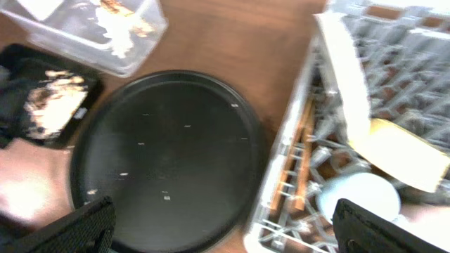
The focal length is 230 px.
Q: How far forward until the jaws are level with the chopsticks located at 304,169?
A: around 25.6 cm
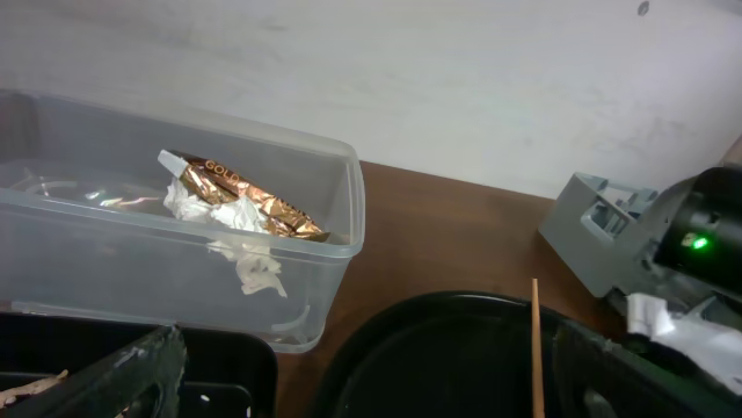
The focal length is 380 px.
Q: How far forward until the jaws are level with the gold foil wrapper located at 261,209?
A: around 25.6 cm
